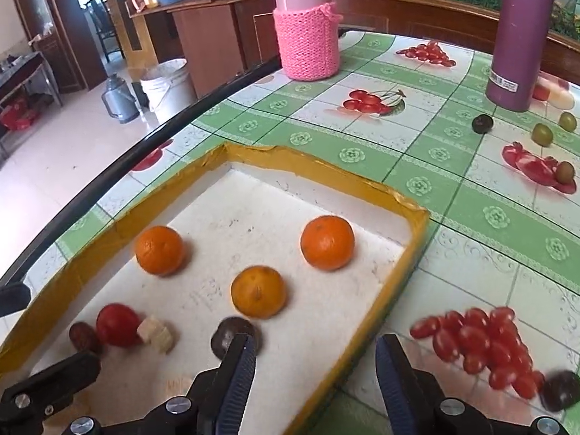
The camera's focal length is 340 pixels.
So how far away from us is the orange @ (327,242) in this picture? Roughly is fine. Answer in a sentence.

The orange @ (327,242) lies at roughly 8 inches from the camera.

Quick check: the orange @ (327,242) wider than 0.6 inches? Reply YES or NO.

YES

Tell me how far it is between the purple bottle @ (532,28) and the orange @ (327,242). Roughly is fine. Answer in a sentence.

The 3D distance between the purple bottle @ (532,28) and the orange @ (327,242) comes to 13 inches.

